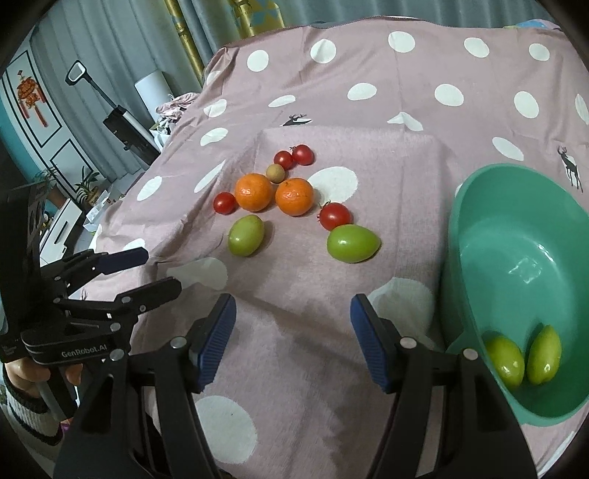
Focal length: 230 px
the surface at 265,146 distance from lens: 33.7 centimeters
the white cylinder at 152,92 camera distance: 79.1 centimeters
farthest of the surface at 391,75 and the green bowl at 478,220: The surface at 391,75
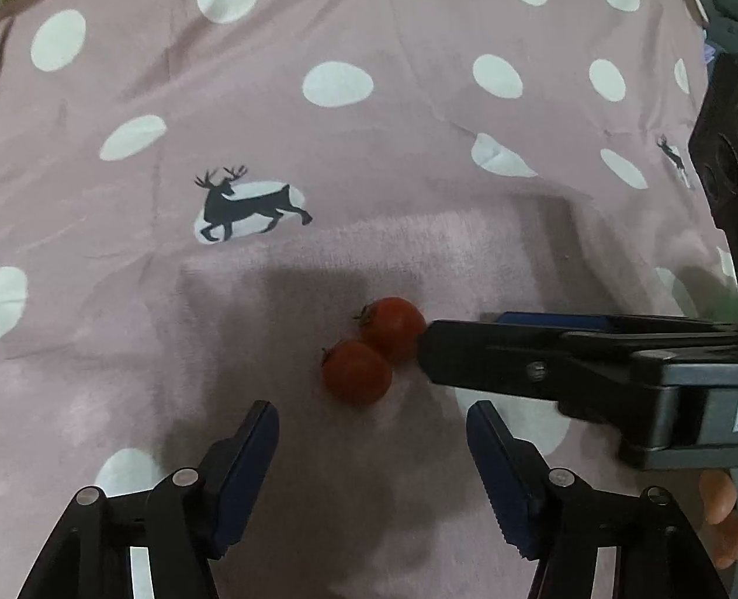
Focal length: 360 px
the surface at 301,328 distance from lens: 15.8 centimeters
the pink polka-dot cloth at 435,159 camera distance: 25.2 centimeters
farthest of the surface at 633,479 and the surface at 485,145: The surface at 485,145
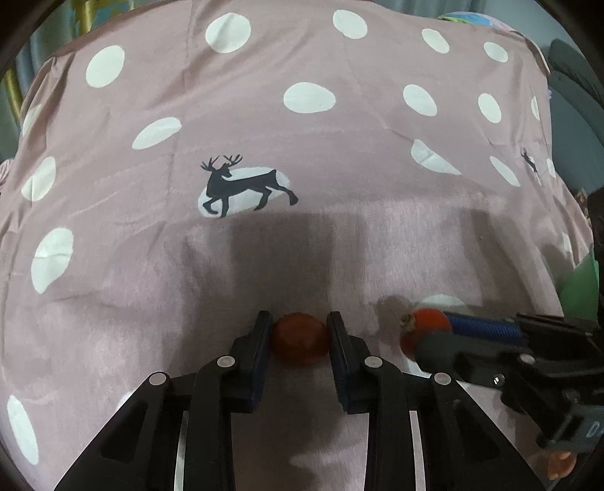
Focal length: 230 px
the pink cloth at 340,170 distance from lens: 18.4 centimeters
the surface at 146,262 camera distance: 12.0 centimeters
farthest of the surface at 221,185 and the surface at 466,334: The surface at 221,185
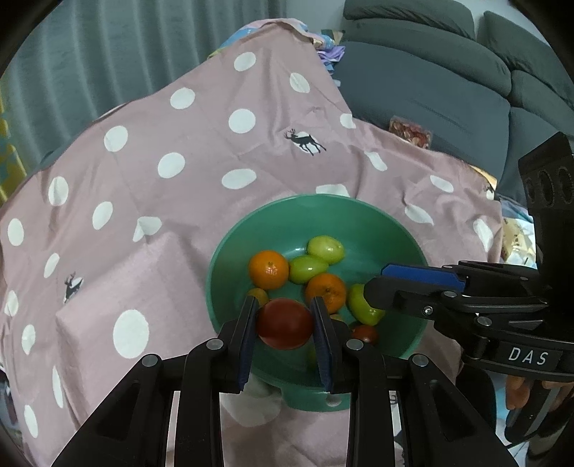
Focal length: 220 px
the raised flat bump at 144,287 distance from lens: 25.9 centimeters
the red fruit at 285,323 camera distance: 9.9 centimeters
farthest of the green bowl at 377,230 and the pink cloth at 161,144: The pink cloth
